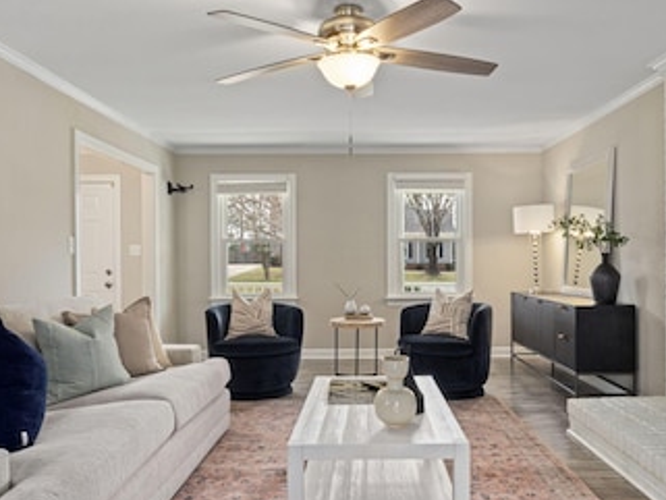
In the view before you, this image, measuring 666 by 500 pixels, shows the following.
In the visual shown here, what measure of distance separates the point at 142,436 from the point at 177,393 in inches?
23.7

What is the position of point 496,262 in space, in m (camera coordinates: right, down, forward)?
(1.94, 0.15, 7.16)

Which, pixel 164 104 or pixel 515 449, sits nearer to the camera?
pixel 515 449

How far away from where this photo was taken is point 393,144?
278 inches

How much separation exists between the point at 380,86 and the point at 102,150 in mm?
2433

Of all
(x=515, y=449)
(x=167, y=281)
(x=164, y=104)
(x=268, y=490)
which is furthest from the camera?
(x=167, y=281)

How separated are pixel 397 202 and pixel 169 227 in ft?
8.58

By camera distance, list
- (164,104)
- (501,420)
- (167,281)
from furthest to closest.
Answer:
(167,281)
(164,104)
(501,420)

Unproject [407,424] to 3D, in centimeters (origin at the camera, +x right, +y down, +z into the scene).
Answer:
(35, 80, 280)

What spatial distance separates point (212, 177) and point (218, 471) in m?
4.52

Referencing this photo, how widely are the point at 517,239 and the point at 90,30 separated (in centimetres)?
511

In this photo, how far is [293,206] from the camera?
23.8 ft

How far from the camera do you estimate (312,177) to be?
7248mm

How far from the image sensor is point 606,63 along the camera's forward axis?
13.5 feet

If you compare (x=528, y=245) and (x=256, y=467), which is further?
(x=528, y=245)

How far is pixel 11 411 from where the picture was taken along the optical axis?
7.73 feet

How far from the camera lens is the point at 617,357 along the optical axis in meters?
4.73

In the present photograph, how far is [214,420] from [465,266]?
4.13 m

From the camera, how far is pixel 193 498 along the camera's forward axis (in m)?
3.04

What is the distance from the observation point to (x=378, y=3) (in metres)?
3.16

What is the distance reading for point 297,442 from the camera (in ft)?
8.32

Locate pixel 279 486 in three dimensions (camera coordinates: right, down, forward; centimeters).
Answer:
(-27, 122, 317)

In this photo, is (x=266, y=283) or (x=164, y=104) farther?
(x=266, y=283)
